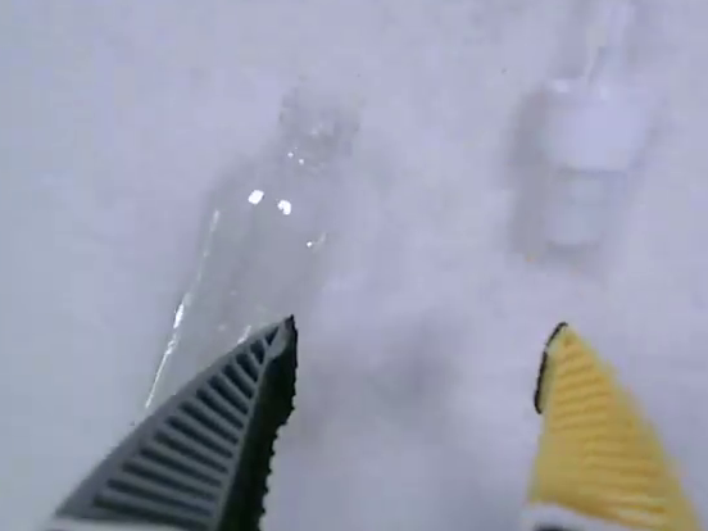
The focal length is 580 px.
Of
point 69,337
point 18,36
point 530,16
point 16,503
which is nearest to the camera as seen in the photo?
point 530,16

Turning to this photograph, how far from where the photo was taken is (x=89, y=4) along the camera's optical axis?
0.584 ft

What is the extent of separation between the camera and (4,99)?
0.197 m

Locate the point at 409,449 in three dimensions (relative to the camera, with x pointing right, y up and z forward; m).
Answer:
(0.020, -0.066, 0.209)

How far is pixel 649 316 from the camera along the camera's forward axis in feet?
0.557

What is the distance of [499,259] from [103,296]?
147 millimetres

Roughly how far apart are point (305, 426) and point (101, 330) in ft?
0.290

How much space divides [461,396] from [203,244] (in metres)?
0.102

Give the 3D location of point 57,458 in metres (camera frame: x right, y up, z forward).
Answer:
(-0.132, -0.086, 0.258)

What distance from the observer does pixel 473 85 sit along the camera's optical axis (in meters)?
0.159

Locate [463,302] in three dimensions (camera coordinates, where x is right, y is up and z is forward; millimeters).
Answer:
(34, -11, 183)

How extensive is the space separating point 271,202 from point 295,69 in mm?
42

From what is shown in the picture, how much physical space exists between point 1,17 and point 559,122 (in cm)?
17.9

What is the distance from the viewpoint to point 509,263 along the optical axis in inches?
6.87

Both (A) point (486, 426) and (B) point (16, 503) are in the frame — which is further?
(B) point (16, 503)

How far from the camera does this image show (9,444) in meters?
0.261

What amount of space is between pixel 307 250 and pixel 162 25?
8.3 centimetres

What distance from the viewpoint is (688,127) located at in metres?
0.150

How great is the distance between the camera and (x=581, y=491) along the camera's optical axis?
0.086 meters

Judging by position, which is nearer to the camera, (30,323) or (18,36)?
(18,36)

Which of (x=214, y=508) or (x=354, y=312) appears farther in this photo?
(x=354, y=312)

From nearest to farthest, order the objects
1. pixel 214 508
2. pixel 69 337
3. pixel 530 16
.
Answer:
pixel 214 508, pixel 530 16, pixel 69 337

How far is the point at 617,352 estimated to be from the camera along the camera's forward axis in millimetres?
176
